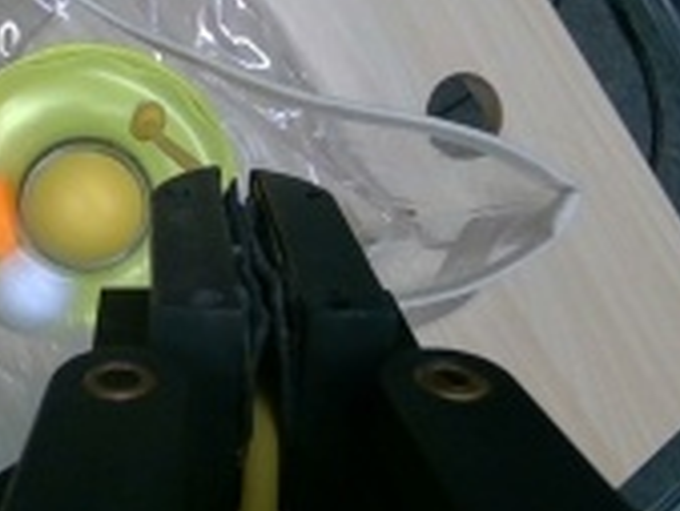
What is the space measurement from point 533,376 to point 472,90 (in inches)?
6.94

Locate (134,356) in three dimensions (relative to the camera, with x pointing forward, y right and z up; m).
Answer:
(0.076, -0.018, -0.009)

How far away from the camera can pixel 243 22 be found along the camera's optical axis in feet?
1.536

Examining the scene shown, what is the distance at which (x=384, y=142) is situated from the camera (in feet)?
1.673

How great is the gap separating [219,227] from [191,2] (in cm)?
38.3

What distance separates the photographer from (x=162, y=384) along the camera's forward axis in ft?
0.237

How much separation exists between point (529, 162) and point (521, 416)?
0.238 meters

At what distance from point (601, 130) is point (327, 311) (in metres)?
0.519

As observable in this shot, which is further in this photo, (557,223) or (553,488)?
(557,223)

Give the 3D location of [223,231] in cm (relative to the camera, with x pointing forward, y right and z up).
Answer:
(9.9, -1.3, 0.3)

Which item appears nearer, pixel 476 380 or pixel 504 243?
pixel 476 380

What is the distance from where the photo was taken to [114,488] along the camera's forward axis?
60 millimetres

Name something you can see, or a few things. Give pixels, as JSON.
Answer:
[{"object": "toy", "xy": [66, 203]}]

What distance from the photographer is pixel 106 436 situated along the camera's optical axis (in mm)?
65

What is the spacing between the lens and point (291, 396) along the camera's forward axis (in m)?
0.084

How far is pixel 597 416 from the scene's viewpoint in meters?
0.591

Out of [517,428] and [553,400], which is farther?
[553,400]

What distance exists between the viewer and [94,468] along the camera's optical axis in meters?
0.062
